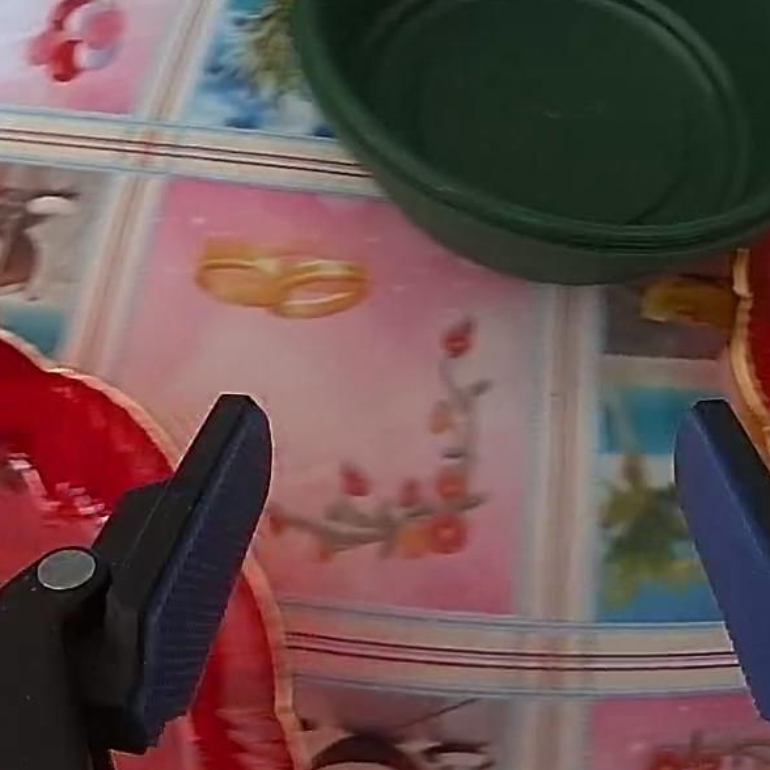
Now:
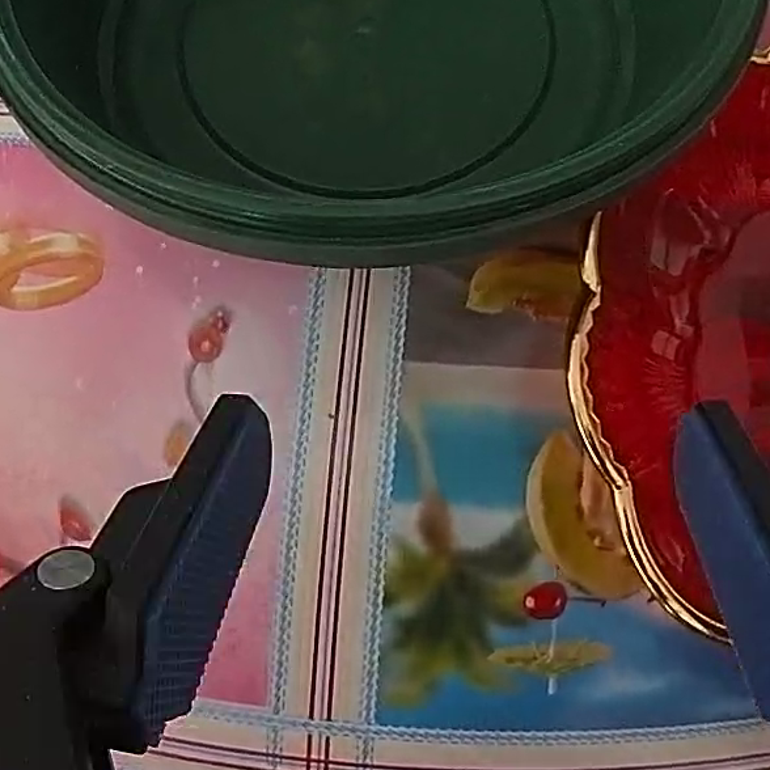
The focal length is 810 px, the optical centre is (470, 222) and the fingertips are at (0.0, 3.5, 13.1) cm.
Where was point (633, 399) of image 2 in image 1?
out of view
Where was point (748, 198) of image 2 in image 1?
out of view
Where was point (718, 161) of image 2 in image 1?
out of view
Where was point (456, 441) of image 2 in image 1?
[646, 411]
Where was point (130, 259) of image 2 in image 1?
[389, 280]
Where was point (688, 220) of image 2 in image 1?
out of view
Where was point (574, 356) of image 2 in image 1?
[736, 345]
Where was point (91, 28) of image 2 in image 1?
[346, 96]
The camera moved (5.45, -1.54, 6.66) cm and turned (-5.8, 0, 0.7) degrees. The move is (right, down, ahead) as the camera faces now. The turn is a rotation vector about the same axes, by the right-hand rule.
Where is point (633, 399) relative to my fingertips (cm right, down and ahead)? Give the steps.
Same point in image 1: out of view, so can't triangulate
Depth by eye ≈ 15.5 cm
Right of the camera = (x − centre x) × depth ÷ focal length = (633 − 470) × 15.5 ÷ 810 = 3.1 cm
Down from the camera = (y − centre y) × depth ÷ focal length = (399 − 222) × 15.5 ÷ 810 = 3.4 cm
From the fingertips = (right, down, depth) − fingertips = (3.1, 3.4, 15.5) − (0.0, 3.5, 13.1) = (3.1, -0.1, 2.4) cm
Between the fingers? no
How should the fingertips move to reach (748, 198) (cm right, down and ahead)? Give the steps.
Same point in image 1: out of view, so can't triangulate
Depth by eye ≈ 19.0 cm
Right of the camera ≈ 6.8 cm
Down from the camera ≈ -0.6 cm
From the fingertips = (right, down, depth) − fingertips = (6.8, -0.6, 19.0) − (0.0, 3.5, 13.1) = (6.8, -4.1, 5.9) cm
Between the fingers? no
